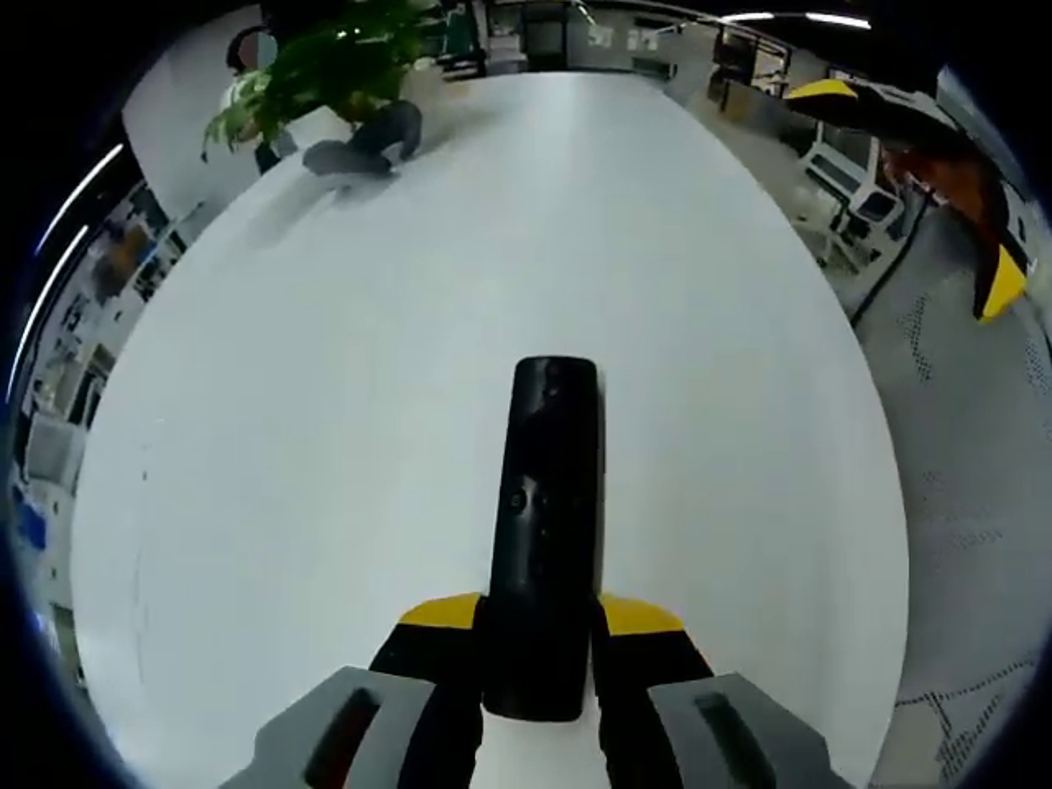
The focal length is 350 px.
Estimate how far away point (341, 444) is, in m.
0.16
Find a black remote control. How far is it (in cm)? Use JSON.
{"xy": [538, 604], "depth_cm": 10.3}
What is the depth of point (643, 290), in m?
0.19
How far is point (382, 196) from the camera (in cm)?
28.2
